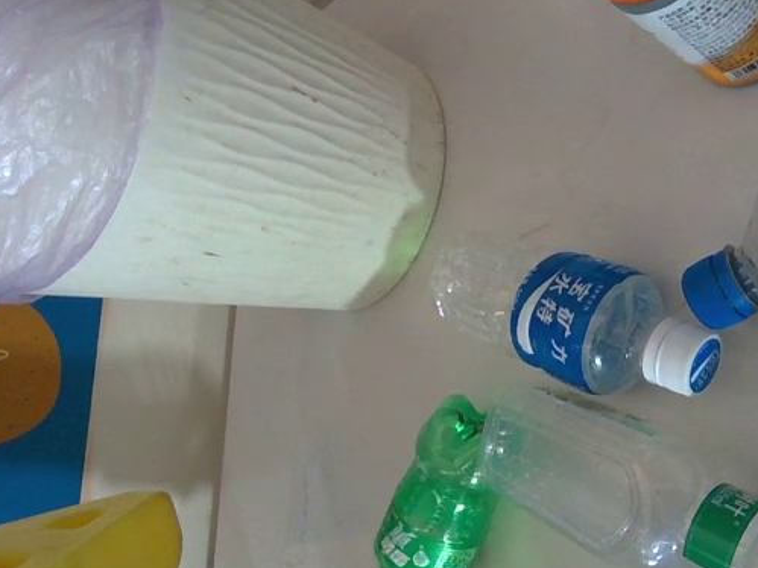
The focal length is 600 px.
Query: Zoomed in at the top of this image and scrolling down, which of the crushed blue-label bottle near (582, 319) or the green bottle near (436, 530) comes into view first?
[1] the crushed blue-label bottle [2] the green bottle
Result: [1]
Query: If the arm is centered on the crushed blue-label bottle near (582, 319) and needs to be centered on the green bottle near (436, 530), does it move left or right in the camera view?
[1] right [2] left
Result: [2]
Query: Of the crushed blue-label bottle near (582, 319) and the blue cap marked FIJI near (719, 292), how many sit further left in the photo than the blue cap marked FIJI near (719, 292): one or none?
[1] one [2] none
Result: [1]
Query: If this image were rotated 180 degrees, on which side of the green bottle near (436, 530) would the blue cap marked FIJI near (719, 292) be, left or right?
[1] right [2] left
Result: [2]
